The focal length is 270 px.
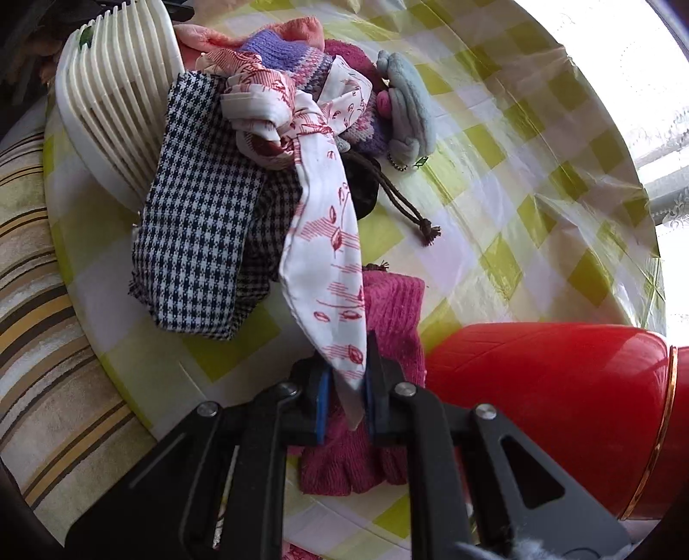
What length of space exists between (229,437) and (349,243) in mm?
76

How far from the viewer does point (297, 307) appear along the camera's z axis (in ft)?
0.289

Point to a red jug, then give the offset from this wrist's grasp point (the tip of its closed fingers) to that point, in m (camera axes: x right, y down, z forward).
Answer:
(550, 405), offset (0.091, 0.026, -0.046)

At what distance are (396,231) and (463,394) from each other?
142mm

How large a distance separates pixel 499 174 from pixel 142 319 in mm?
414

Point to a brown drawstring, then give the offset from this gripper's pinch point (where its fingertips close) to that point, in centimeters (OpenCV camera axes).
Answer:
(409,211), offset (5.4, -8.9, 10.2)

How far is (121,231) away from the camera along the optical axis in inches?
5.75

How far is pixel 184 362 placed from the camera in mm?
148

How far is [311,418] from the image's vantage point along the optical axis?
2.64 inches

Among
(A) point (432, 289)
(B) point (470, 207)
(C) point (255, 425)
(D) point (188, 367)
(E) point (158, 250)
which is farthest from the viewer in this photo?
(B) point (470, 207)

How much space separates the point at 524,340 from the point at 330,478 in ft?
0.527

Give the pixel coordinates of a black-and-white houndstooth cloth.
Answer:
(199, 225)

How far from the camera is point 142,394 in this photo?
131 mm

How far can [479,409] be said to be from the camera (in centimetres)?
6.4

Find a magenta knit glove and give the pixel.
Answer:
(387,323)

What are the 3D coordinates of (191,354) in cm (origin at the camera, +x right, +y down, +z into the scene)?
(-10.6, 5.8, 15.1)

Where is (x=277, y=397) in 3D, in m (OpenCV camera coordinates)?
(-0.021, 0.038, 0.071)

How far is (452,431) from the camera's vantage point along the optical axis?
0.202ft

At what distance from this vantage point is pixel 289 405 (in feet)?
0.232

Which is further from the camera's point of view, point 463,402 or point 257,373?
point 257,373

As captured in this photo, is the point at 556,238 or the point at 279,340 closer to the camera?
the point at 279,340
